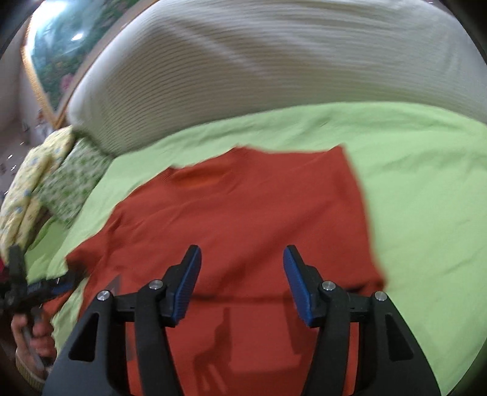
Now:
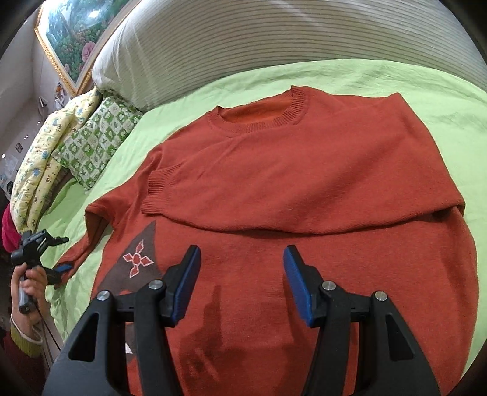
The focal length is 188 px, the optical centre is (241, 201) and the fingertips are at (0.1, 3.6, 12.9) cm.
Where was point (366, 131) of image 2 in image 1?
[299, 196]
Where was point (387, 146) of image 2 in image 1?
[315, 215]
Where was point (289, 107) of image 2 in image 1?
[230, 170]
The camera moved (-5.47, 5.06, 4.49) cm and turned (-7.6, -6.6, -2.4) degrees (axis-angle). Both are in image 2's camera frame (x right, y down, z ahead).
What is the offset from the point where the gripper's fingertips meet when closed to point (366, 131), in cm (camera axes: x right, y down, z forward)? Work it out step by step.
Same point in image 1: (299, 196)
Lens distortion: too large to triangulate
Depth by eye ≈ 17.1 cm
Right of the camera ≈ 14.5 cm
Down from the camera ≈ -8.1 cm
From the fingertips = (right, down, depth) − fingertips = (14.5, -8.1, 17.1) − (0.1, 3.6, 12.9) = (14.4, -11.7, 4.2) cm
Between the fingers? no
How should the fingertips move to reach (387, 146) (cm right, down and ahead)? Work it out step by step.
Same point in image 1: (315, 215)
Lens distortion: too large to triangulate
Depth by eye ≈ 14.7 cm
Right of the camera ≈ 15.4 cm
Down from the camera ≈ -5.8 cm
From the fingertips = (right, down, depth) − fingertips = (15.4, -5.8, 14.7) − (0.1, 3.6, 12.9) = (15.3, -9.4, 1.8) cm
Between the fingers? no
